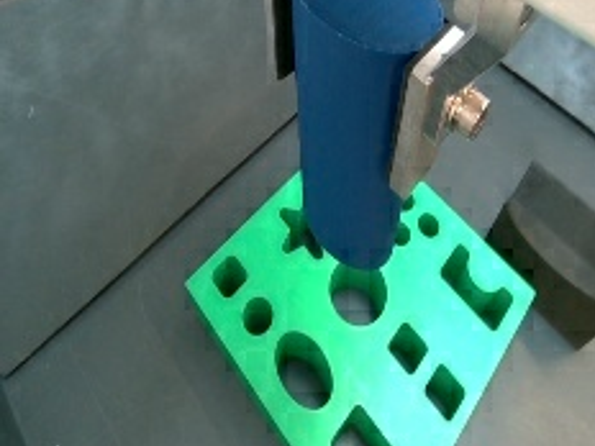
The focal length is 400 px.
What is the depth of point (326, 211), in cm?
17.8
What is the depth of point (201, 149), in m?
0.453
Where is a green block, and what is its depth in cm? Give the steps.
Pixel: (401, 385)
Opposite edges: (275, 423), (469, 229)
Size in pixels = sqrt((469 - 275)**2 + (423 - 229)**2) = 274 px
True size ~ 23.1 cm
Depth = focal length * true size / size in pixels = 400 * 23.1 / 274 = 33.7 cm
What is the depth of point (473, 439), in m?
0.362
